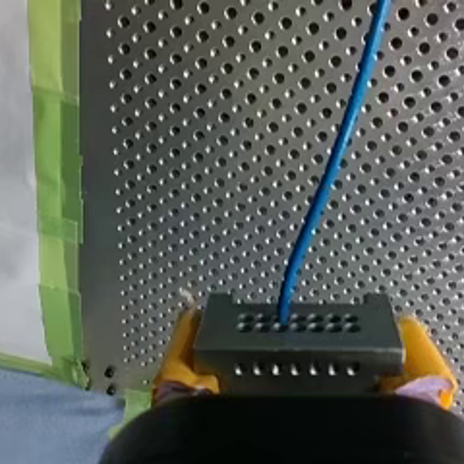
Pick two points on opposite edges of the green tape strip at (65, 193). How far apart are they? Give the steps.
Real span ≈ 4.2 cm
Opposite edges: (38, 194), (81, 193)
Apparent span = √((81 - 38)² + (194 - 193)²) = 43 px
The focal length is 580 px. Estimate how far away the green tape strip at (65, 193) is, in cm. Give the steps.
Distance from the camera = focal length · real span / apparent span = 580 · 4.2 / 43 = 56.7 cm
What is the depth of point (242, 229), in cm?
52.9
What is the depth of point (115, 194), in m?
0.528
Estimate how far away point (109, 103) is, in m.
0.476
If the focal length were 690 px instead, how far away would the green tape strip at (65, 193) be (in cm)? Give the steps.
Distance from the camera = focal length · real span / apparent span = 690 · 4.2 / 43 = 67.4 cm
